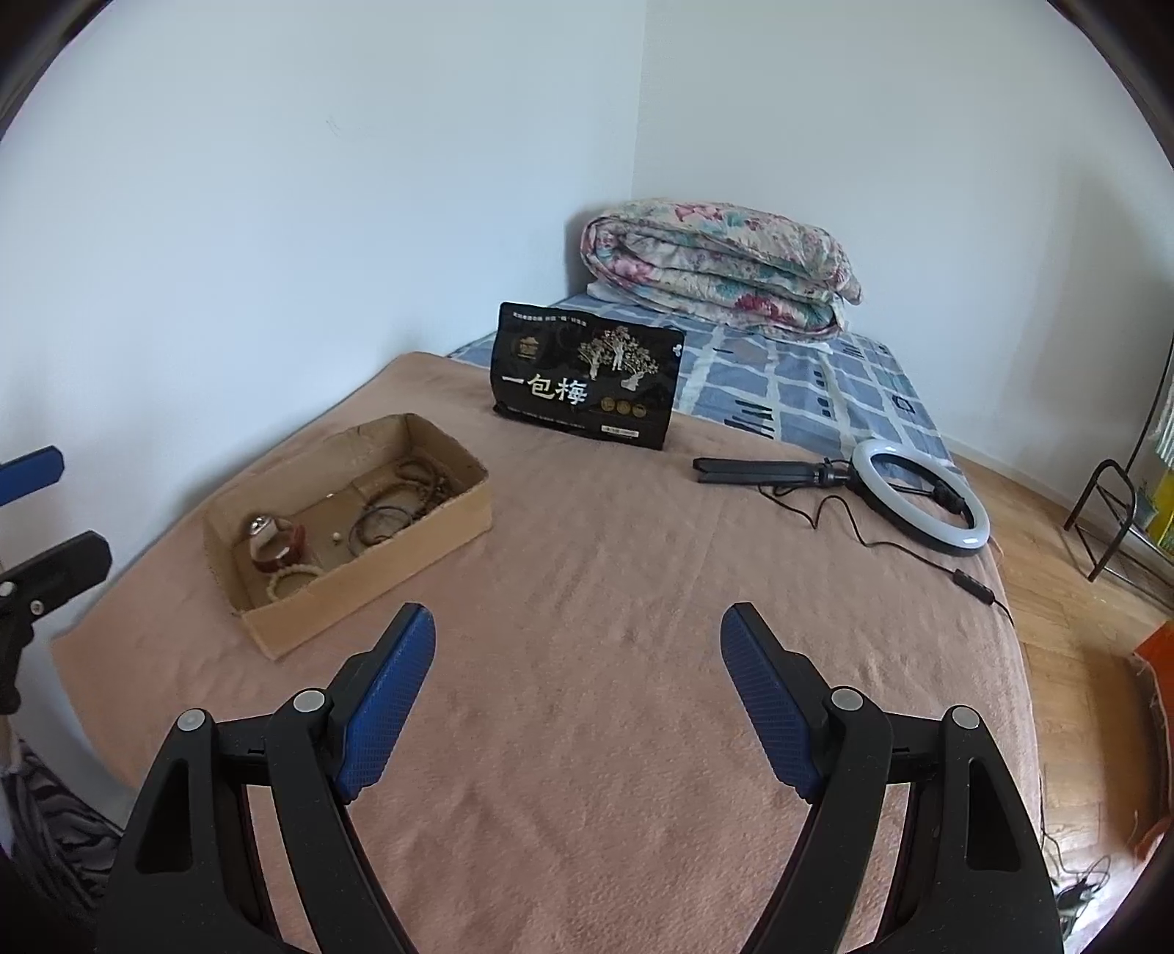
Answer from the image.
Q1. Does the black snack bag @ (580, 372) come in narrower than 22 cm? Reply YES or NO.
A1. YES

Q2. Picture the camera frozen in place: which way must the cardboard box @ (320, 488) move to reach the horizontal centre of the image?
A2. right

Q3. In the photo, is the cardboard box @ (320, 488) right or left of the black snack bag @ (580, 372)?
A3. left

